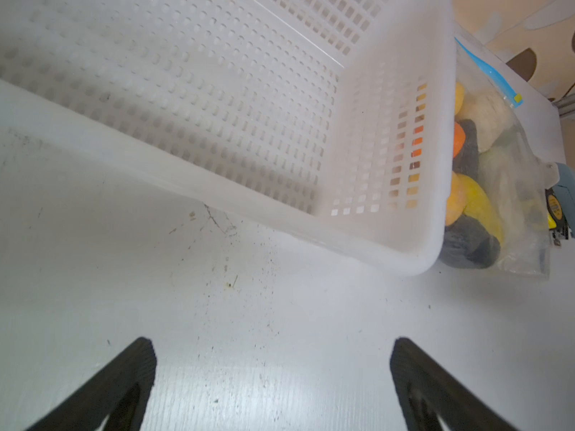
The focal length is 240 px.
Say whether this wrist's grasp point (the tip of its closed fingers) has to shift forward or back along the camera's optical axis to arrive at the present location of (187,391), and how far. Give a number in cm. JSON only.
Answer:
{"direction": "forward", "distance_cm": 8.1}

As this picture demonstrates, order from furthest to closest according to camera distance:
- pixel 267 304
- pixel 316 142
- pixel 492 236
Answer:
pixel 492 236 → pixel 316 142 → pixel 267 304

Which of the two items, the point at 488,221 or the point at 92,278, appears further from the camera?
the point at 488,221

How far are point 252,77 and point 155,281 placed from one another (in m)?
0.196

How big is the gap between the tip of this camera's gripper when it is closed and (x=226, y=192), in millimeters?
64

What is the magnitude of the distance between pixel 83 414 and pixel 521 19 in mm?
771

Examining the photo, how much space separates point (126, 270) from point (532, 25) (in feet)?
2.554

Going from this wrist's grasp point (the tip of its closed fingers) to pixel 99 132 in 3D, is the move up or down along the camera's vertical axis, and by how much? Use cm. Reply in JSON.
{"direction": "up", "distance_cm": 7.9}

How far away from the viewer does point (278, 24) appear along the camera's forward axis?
256mm

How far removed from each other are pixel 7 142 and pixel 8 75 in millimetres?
42

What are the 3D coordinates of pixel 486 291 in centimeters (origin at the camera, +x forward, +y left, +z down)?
(37.1, -29.1, 10.5)

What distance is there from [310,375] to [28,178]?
26.3 centimetres

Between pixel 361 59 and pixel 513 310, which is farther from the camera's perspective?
pixel 513 310

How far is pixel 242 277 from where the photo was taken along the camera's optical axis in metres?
0.207

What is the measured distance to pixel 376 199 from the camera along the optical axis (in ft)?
0.678

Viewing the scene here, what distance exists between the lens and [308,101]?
26.4 cm

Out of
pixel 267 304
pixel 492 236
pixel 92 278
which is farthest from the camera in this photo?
pixel 492 236

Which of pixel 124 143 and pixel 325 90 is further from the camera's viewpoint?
pixel 325 90

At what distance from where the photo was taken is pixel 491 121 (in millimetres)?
343

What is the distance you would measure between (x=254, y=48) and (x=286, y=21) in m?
0.053

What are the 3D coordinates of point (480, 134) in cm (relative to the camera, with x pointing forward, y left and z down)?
(35.4, -27.0, -10.7)

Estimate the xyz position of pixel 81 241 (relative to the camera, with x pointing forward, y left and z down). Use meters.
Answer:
(0.159, 0.144, 0.017)

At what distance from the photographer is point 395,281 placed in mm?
291

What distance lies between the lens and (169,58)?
200 mm

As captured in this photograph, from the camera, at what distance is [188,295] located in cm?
18.5

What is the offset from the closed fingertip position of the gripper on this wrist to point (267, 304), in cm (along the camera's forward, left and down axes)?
(12.0, 1.2, 2.3)

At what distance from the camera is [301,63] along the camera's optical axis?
0.267 meters
